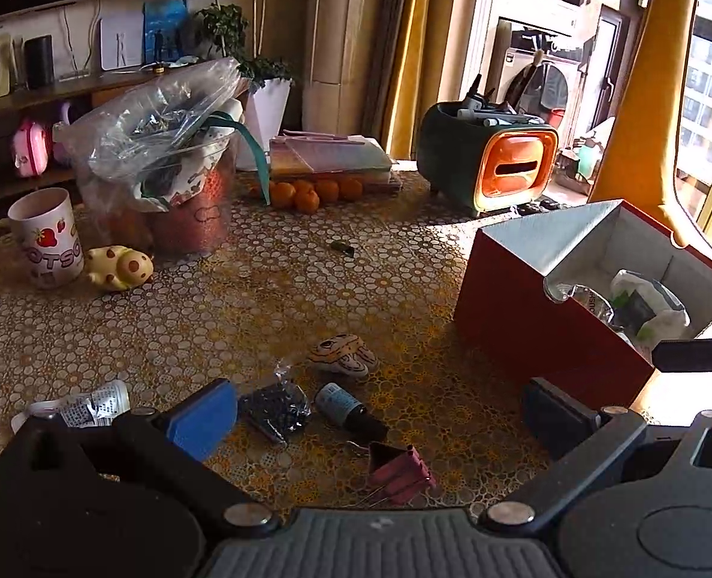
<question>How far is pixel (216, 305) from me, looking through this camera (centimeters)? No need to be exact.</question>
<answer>Approximately 45cm.</answer>
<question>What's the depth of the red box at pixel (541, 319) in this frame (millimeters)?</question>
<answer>It's roughly 356mm from the lens.</answer>
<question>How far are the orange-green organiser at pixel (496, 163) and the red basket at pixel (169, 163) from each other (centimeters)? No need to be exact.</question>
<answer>Roughly 44cm in a straight line.</answer>
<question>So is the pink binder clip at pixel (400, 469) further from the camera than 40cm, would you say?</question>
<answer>no</answer>
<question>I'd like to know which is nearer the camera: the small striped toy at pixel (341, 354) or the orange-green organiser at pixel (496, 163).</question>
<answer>Looks like the small striped toy.</answer>
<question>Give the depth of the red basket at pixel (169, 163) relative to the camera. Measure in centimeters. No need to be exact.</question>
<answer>47cm or so.</answer>
